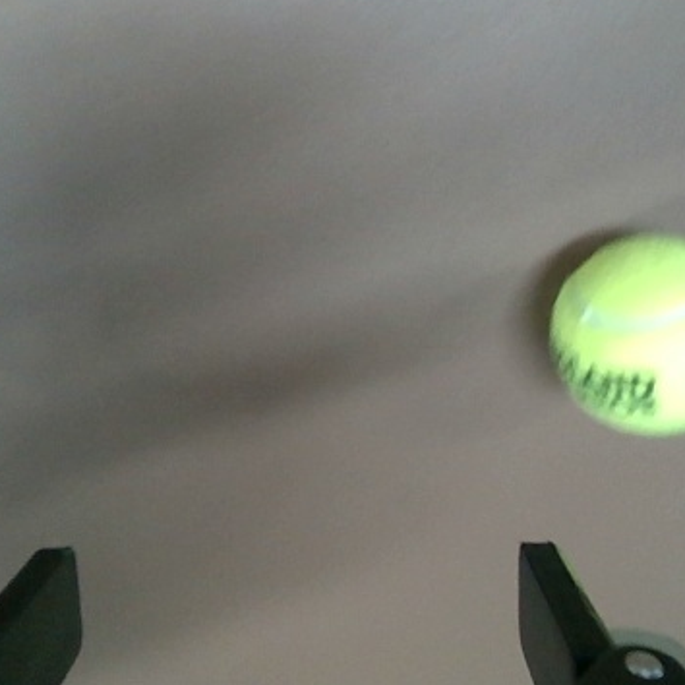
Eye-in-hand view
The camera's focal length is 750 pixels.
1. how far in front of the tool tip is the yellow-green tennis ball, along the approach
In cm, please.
Approx. 8 cm.
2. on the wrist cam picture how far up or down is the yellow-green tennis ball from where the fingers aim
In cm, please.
Up by 4 cm.
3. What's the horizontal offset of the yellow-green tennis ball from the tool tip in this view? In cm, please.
Right by 11 cm.
